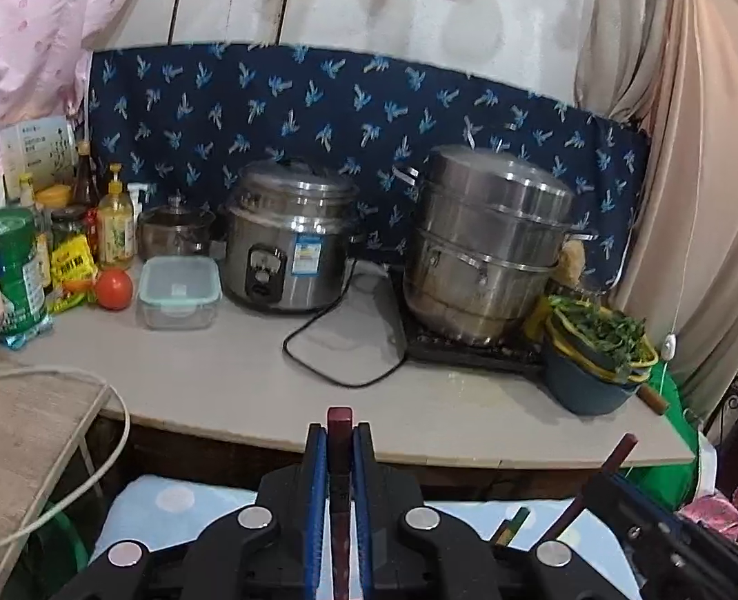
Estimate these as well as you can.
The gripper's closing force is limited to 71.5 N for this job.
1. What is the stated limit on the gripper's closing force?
71.5 N
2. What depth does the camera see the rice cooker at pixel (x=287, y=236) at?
0.714 meters
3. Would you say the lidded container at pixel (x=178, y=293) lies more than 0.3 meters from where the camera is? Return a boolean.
True
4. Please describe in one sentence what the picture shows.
A black gripper with blue-sided jaws is positioned in front of a pale counter that holds cookware, condiments and leafy greens, with a dark blue patterned cloth hanging behind it.
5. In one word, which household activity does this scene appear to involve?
Cooking
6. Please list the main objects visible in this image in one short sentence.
The view includes a rice cooker, a stacked steel steamer pot, a lidded clear container, a round red item, bottles, leafy greens in a bowl and a black gripper.
